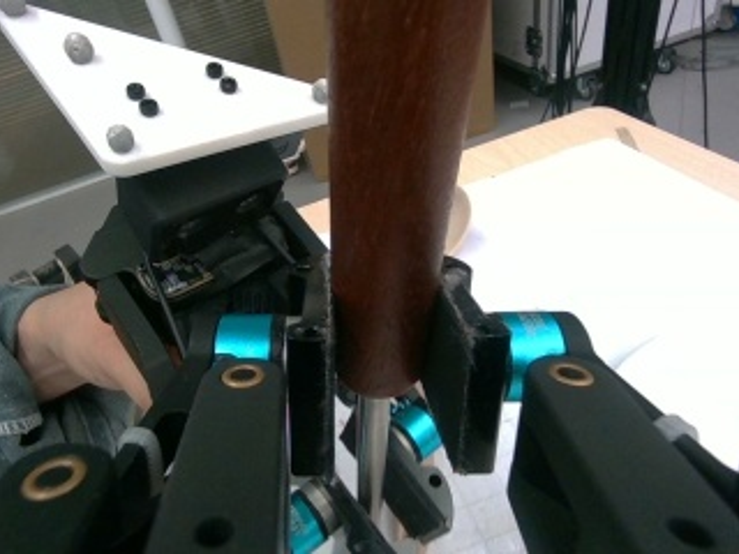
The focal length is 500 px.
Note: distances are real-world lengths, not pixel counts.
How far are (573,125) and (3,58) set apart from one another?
242.2 cm

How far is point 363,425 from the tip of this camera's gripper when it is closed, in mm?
27

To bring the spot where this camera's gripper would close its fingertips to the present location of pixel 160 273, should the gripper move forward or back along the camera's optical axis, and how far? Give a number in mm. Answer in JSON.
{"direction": "forward", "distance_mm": 39}

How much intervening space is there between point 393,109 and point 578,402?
1.78 inches

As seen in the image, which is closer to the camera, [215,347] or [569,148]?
[215,347]

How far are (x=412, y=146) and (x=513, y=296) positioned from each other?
0.34m

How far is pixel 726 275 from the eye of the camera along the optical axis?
373 millimetres

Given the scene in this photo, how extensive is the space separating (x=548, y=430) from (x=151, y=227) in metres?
0.11

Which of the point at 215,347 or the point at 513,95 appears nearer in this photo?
the point at 215,347

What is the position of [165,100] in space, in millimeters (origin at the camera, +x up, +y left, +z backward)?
(46, 53, -125)

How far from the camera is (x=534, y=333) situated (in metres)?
0.08

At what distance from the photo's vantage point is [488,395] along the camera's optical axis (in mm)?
82

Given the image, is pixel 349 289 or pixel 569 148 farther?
pixel 569 148

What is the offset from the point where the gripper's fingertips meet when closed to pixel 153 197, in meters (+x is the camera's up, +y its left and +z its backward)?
(0.028, 0.056, -0.017)

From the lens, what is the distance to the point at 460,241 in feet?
1.42

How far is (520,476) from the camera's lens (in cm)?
7.8

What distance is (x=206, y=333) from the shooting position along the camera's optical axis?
0.08m

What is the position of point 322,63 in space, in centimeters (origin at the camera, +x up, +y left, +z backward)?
(72.5, 16.3, -169.0)

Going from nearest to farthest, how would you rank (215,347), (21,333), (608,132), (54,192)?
(215,347), (21,333), (608,132), (54,192)

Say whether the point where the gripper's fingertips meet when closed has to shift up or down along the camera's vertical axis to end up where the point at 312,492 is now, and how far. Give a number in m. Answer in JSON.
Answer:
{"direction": "down", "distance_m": 0.050}

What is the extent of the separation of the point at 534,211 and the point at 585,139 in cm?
17.5

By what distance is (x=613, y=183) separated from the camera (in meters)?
0.48

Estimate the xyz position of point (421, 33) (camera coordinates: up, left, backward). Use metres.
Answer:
(0.030, -0.006, -0.063)

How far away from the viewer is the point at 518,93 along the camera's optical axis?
2.20 metres

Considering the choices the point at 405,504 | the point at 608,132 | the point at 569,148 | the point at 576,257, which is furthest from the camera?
the point at 608,132

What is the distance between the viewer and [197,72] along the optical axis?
0.13m
